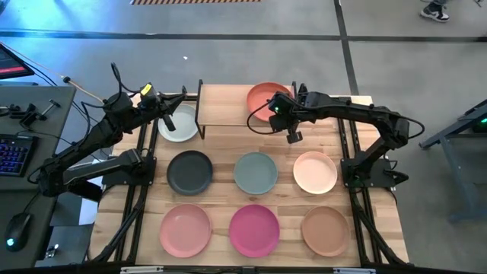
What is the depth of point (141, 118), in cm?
74.3
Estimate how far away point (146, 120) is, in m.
0.76
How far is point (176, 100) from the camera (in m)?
0.78
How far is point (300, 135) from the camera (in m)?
0.88
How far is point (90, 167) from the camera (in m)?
0.83
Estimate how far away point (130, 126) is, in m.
0.74
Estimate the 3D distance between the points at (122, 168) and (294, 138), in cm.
64.2
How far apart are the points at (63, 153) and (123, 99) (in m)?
0.25
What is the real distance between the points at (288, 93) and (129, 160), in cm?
63.0
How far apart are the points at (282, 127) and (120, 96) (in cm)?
51.3
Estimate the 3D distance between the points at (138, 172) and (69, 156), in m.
0.28
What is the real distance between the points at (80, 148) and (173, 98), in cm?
30.6
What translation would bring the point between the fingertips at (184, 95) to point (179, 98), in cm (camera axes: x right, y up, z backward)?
-1.3, -1.3, 1.7
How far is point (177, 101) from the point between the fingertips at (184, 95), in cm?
3.3
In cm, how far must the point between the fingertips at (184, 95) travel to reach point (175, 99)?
3.6
